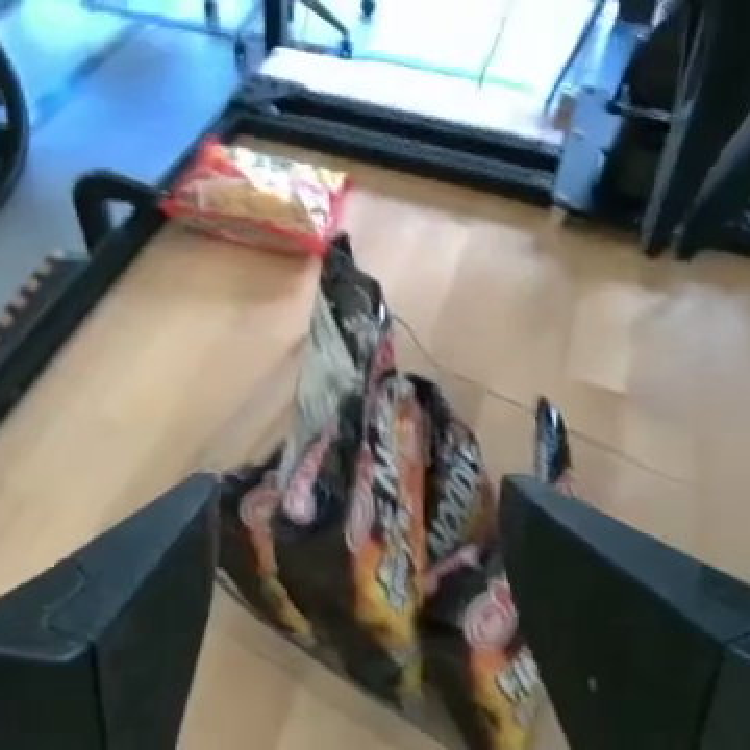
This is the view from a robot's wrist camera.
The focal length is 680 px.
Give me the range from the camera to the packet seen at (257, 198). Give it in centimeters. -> 52.9 cm
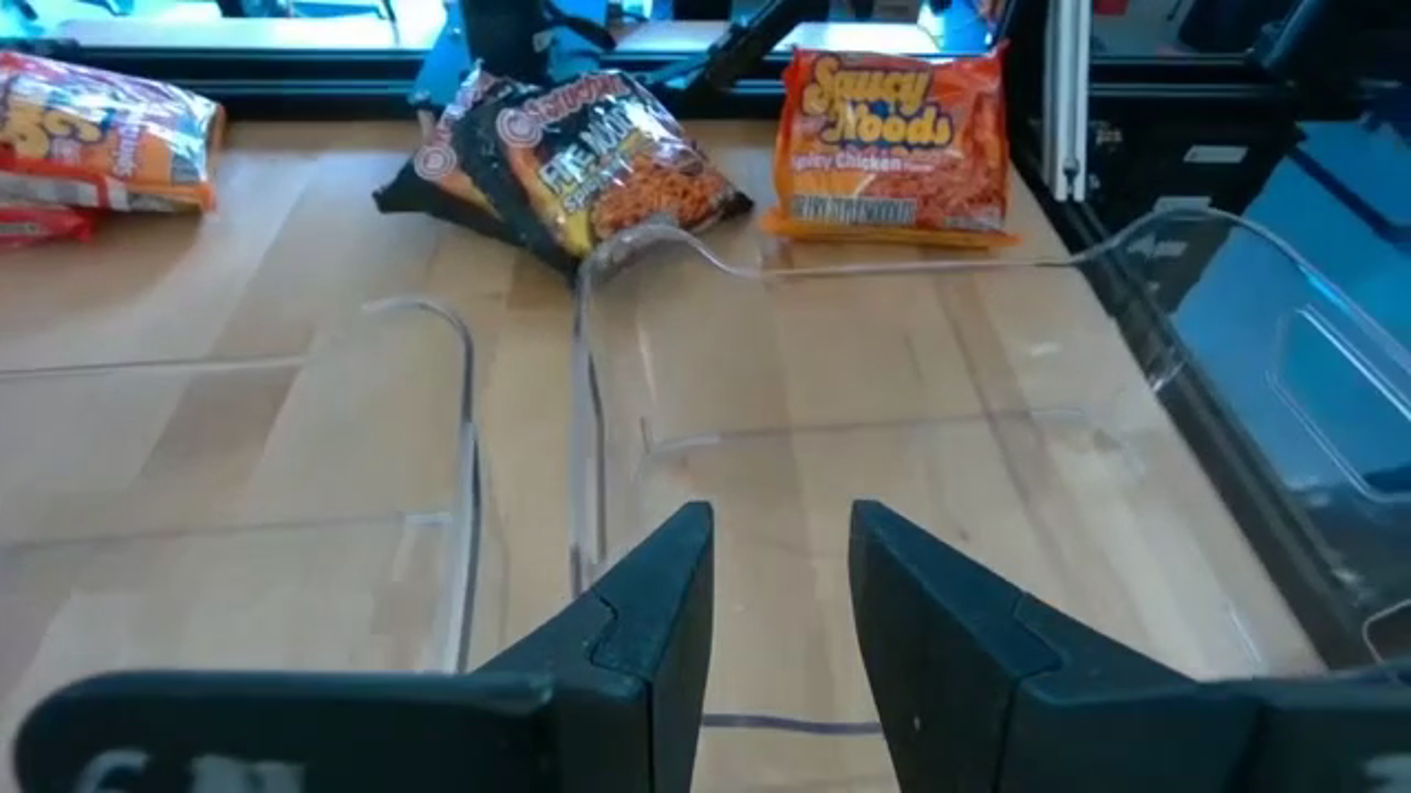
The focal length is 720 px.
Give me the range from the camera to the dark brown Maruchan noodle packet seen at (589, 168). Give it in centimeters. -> 37.1 cm
